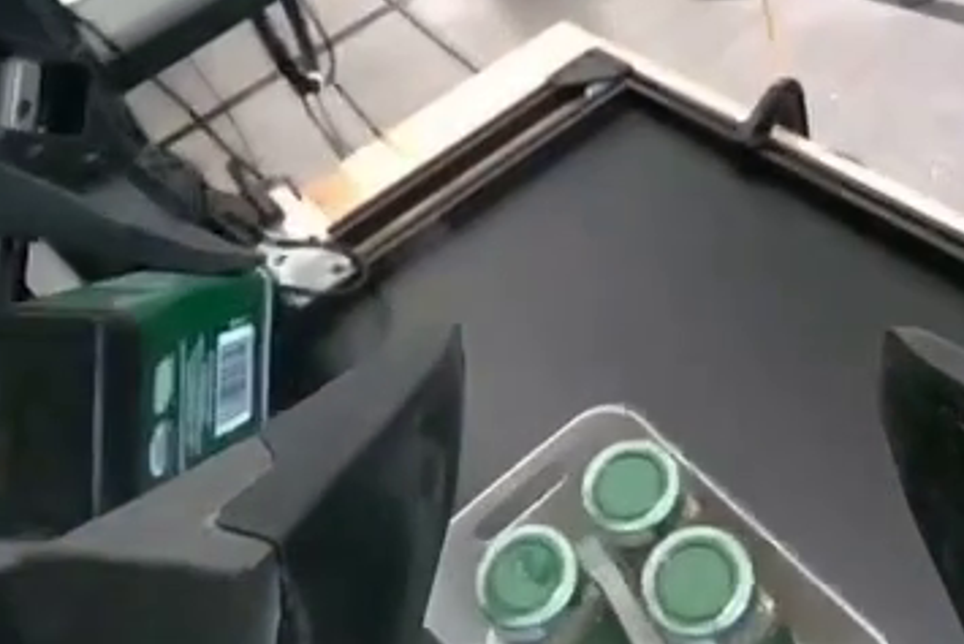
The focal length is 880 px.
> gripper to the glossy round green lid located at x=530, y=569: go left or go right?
Left, as far as I can tell.
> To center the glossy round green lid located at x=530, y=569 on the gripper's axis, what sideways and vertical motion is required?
Go 3.5 cm left and 21.5 cm down.
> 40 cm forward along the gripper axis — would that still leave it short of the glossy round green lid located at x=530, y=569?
Nope.
